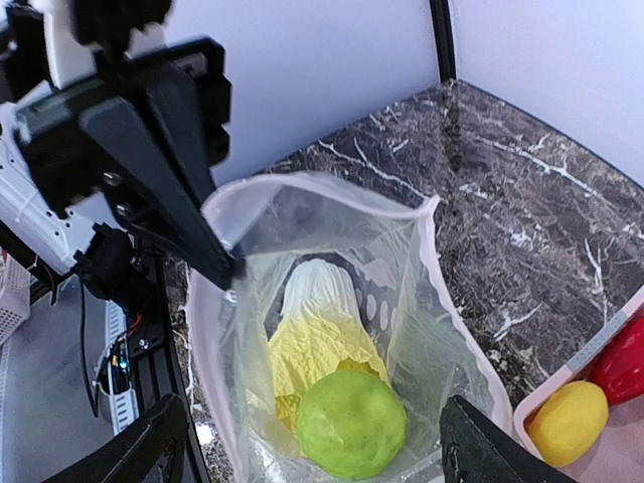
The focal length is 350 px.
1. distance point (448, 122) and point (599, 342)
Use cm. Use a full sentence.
The direct distance between point (448, 122) and point (599, 342) works out to 47.1cm.
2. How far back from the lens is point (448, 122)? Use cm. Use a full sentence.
In camera coordinates, point (448, 122) has a depth of 56.8cm.
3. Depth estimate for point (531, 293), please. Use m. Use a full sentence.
The z-distance from the camera to point (531, 293) is 0.334m.
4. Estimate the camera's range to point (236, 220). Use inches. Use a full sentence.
The z-distance from the camera to point (236, 220) is 4.4in.
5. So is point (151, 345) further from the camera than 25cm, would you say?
yes
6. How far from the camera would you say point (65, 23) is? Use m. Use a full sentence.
Looking through the camera, point (65, 23) is about 0.084m away.
